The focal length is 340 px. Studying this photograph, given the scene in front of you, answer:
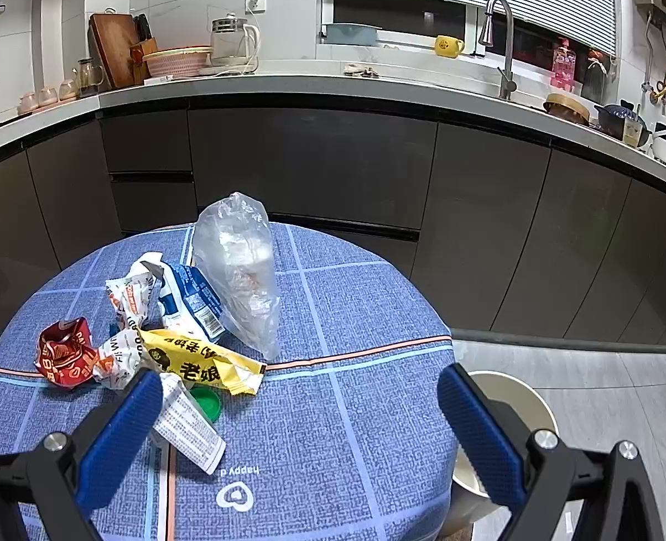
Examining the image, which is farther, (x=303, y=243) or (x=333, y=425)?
(x=303, y=243)

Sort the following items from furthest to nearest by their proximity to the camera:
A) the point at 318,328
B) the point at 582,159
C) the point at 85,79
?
the point at 85,79 > the point at 582,159 > the point at 318,328

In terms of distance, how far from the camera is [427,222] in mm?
927

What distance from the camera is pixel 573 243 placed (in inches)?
34.39

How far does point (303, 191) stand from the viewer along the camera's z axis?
926 millimetres

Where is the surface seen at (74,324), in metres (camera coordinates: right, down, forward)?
(-0.274, 0.059, 0.283)

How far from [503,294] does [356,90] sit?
0.764 meters

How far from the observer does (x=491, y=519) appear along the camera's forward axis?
0.613 meters

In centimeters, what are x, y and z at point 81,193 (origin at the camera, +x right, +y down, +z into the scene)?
(-79.6, -25.1, 84.7)

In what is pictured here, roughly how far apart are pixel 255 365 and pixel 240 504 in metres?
0.134

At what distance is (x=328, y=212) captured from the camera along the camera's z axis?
37.50 inches

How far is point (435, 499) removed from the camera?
0.214m

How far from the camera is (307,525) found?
0.620ft

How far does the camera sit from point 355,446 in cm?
24.9

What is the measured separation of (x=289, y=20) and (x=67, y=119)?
93.8cm

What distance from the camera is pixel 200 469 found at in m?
0.218

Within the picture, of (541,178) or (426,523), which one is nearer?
(426,523)

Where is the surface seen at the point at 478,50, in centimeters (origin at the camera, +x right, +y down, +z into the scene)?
(66.7, -96.2, 117.3)

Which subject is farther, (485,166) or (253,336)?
(485,166)

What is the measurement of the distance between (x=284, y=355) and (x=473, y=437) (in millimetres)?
263

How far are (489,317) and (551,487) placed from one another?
1152 mm

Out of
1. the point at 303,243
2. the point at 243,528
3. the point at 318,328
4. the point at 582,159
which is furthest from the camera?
the point at 582,159

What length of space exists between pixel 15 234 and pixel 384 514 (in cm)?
100.4
